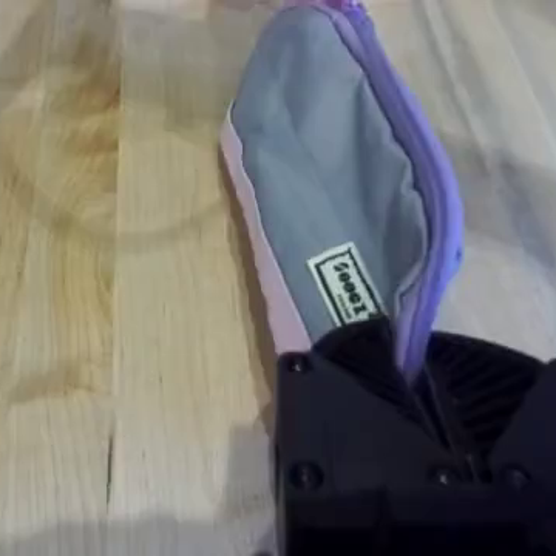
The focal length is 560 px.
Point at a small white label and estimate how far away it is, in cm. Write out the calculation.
Location: (346, 288)
Edges: (323, 296), (368, 275)
Span in the image = sqrt((368 - 323)^2 + (296 - 275)^2) = 50 px
Physical span ≈ 1.8 cm
Distance = focal length * physical span / span in the image = 560 * 1.8 / 50 = 20.2 cm
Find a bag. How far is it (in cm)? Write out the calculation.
Location: (337, 159)
Edges: (246, 221), (450, 166)
Span in the image = sqrt((450 - 246)^2 + (221 - 166)^2) = 211 px
Physical span ≈ 8.2 cm
Distance = focal length * physical span / span in the image = 560 * 8.2 / 211 = 21.8 cm
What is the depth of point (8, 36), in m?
0.37
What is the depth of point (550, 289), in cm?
31.3
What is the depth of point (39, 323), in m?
0.28
